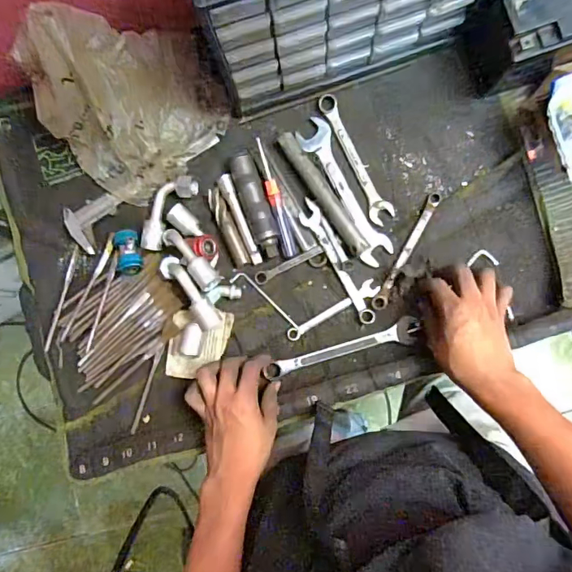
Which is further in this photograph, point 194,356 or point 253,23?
point 194,356

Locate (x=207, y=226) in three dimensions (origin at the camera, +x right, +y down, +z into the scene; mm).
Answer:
(-102, -77, 601)

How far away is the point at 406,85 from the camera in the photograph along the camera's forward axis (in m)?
0.588

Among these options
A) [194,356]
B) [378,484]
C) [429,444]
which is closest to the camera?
[378,484]

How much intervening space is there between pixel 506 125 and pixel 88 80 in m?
0.495

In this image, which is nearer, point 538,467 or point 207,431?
point 538,467

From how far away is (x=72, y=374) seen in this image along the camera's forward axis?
58.8cm

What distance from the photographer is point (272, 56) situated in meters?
0.508

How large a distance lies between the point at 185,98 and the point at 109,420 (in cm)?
41.5

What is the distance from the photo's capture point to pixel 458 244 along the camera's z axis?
58.0 cm

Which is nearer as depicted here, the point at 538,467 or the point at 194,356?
the point at 538,467

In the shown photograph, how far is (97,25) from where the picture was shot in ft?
1.712

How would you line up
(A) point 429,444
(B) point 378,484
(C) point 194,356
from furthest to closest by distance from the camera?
(C) point 194,356, (A) point 429,444, (B) point 378,484

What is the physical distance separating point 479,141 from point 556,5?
14.8 centimetres

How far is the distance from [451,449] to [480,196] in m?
0.306

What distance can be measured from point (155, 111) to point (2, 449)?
123.1 cm

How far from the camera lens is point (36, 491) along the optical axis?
137.0 centimetres

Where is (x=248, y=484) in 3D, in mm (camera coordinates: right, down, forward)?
(-40, 209, 480)

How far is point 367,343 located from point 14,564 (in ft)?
4.340

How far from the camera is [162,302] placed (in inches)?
23.21

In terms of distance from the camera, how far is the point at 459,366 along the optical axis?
490mm

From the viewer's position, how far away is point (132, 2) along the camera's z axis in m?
0.520

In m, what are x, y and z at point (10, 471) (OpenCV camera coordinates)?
(-0.822, 0.554, 1.340)
